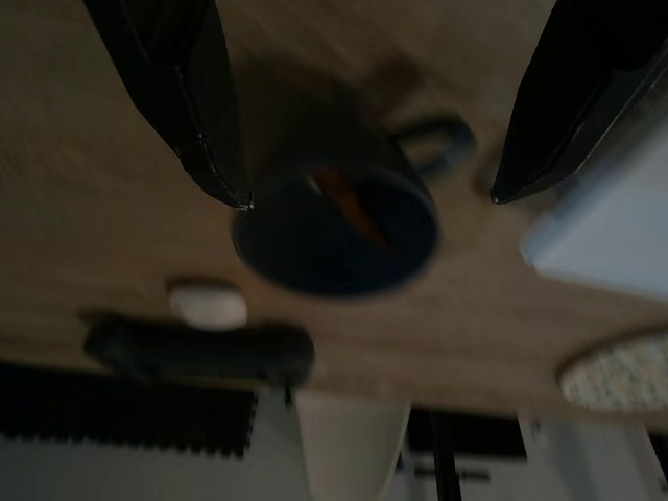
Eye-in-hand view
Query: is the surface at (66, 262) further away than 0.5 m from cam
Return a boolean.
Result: False
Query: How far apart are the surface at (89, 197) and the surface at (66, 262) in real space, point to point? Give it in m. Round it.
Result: Roughly 0.08 m.
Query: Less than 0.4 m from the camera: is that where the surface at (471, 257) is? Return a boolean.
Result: True
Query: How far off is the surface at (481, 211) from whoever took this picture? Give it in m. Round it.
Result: Roughly 0.26 m.
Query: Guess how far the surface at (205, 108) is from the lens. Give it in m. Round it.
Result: Roughly 0.07 m.
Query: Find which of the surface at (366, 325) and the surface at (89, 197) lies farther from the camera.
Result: The surface at (366, 325).
